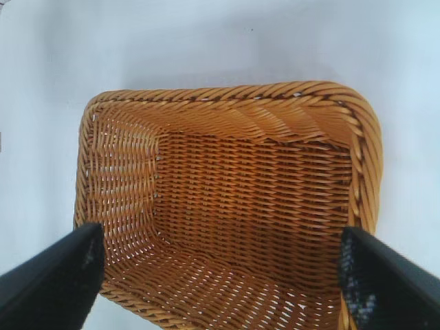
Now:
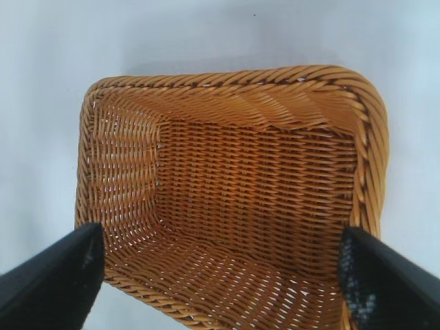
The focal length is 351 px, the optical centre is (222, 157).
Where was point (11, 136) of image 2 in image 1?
[10, 148]
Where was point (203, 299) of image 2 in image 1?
[200, 313]
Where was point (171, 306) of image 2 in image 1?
[168, 320]
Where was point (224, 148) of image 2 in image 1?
[222, 160]
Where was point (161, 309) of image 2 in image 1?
[159, 323]
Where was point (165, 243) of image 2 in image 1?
[163, 255]
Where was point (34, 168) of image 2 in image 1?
[32, 180]
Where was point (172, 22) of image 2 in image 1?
[171, 37]
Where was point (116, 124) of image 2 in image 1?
[115, 137]
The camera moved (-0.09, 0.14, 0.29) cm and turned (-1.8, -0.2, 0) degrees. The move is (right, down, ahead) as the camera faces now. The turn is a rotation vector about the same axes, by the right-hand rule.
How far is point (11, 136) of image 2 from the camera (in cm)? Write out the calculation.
In image 1: (10, 148)
Lens distortion: small
Without the rotation = (10, 148) rotated by (1.8, 0.2, 0) degrees = (11, 137)
Disparity in y = 137 - 136 = 1 px, too small to triangulate
Depth by eye ≈ 59.5 cm
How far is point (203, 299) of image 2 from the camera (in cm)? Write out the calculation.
In image 1: (200, 313)
Lens distortion: small
Without the rotation = (200, 313) rotated by (1.8, 0.2, 0) degrees = (202, 300)
Disparity in x = 202 - 203 = -1 px, too small to triangulate
Depth by eye ≈ 27.9 cm
